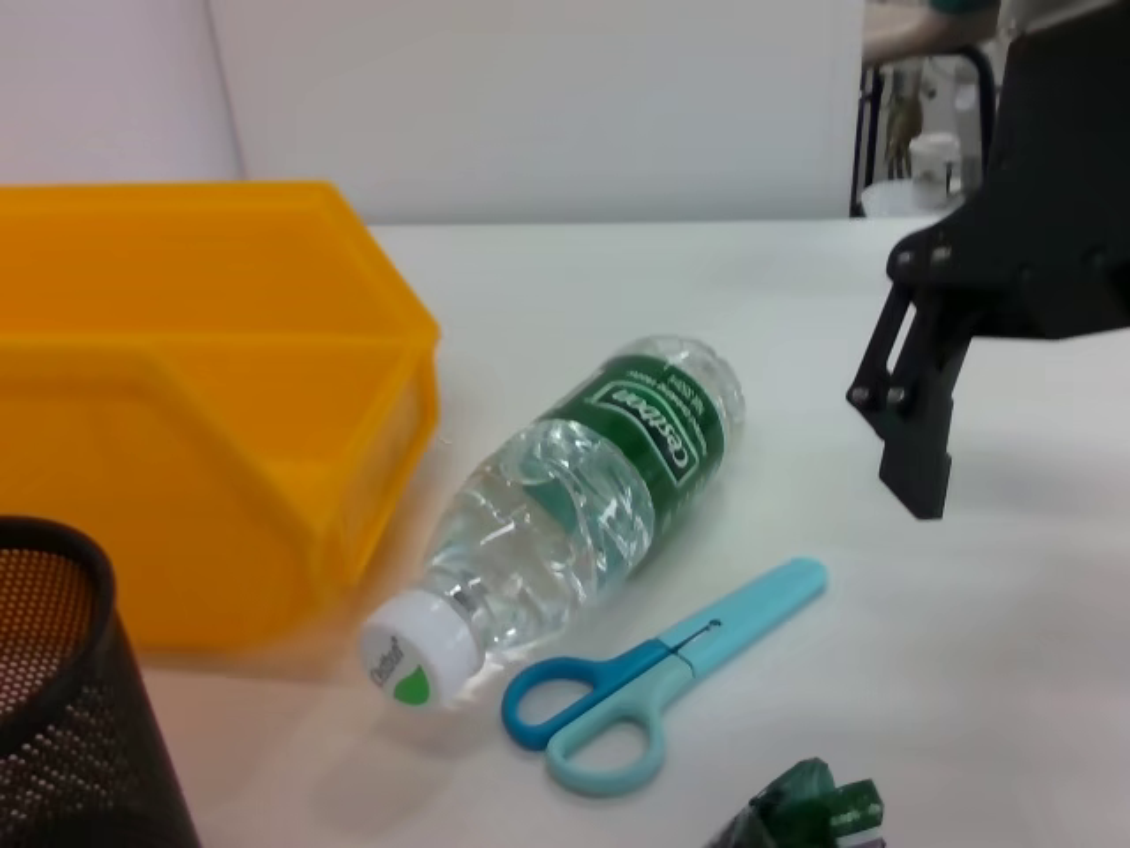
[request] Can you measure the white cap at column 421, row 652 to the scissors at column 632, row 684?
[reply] Just about 69 mm.
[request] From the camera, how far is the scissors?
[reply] I'd say 322 mm.
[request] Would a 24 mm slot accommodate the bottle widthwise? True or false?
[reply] false
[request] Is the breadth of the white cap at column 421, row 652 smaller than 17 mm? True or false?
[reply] false
